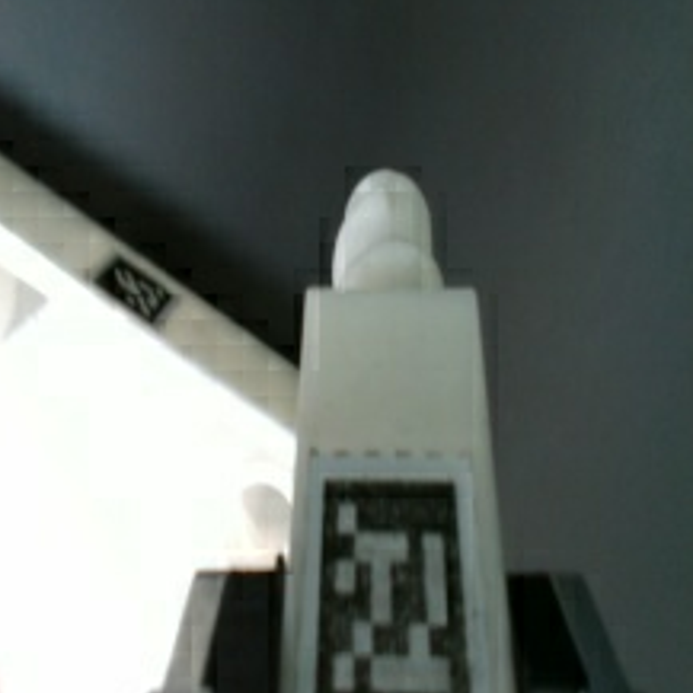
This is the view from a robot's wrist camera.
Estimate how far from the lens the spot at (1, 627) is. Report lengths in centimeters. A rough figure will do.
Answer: It's 21 centimeters away.
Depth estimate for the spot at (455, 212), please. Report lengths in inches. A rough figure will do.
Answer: Roughly 7 inches from the viewpoint.
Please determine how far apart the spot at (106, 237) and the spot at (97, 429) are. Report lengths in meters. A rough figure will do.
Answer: I'd say 0.04 meters.
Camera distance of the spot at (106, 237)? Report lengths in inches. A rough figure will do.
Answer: 7 inches or so.
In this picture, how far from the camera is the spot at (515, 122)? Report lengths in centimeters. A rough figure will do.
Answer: Approximately 17 centimeters.
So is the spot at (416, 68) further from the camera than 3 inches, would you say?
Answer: Yep
